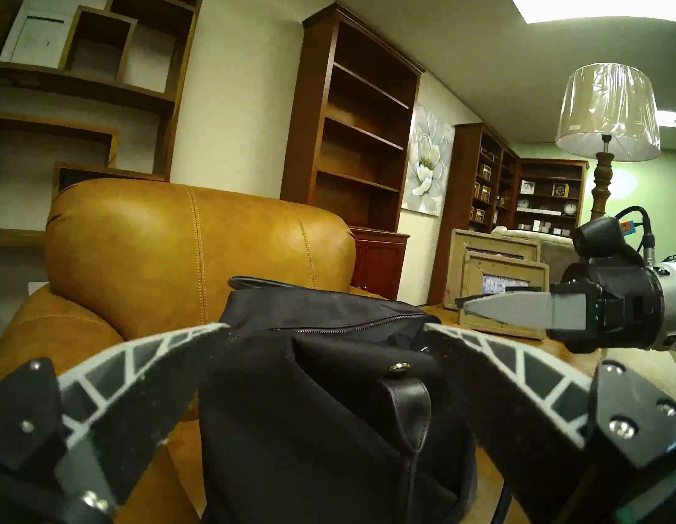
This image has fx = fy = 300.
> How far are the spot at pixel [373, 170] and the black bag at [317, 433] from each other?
245.2 centimetres
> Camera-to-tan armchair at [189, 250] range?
59.2 centimetres
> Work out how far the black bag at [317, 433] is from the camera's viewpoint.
22.4 centimetres
